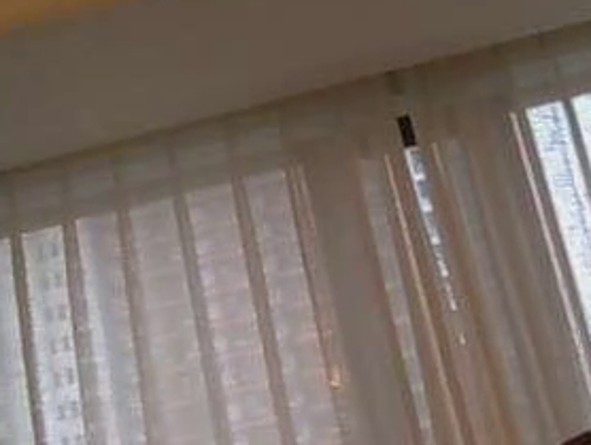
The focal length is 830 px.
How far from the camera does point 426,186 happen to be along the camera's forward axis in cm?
269.5

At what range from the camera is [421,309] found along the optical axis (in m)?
2.543

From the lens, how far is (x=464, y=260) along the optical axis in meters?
2.589

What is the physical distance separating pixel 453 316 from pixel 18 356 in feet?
4.607

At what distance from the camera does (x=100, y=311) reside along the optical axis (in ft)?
8.870

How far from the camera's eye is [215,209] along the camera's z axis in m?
2.759

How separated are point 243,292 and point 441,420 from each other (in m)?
0.738

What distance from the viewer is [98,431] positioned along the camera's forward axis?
2.571 meters

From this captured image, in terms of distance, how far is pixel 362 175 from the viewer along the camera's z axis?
2725mm

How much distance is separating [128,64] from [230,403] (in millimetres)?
1029

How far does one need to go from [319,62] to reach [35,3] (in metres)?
0.791

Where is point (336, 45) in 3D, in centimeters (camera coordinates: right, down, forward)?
(11.9, -48.1, 235.9)

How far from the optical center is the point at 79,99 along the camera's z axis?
2372mm

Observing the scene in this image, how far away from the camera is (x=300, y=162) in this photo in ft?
9.088

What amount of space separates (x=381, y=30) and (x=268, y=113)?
0.625m

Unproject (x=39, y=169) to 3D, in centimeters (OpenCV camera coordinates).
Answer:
(-86.7, -17.4, 291.5)

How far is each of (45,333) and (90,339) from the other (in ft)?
0.512

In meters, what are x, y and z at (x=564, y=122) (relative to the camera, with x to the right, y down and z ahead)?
(0.872, -0.320, 2.692)
